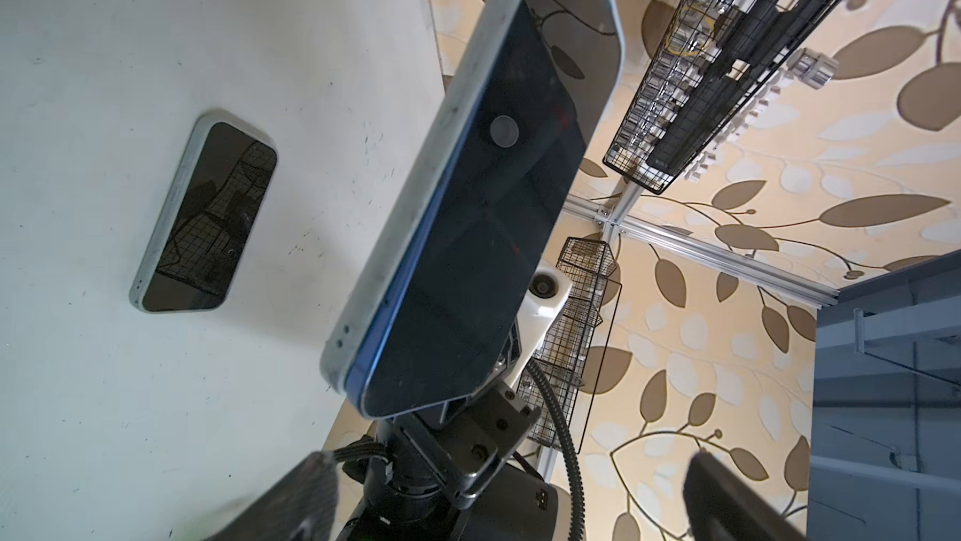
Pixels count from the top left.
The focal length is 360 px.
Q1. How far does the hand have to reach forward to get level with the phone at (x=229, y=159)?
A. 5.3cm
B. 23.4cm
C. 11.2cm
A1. B

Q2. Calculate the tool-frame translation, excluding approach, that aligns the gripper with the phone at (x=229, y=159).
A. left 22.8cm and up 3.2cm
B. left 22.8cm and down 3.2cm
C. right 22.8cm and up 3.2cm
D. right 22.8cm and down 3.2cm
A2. A

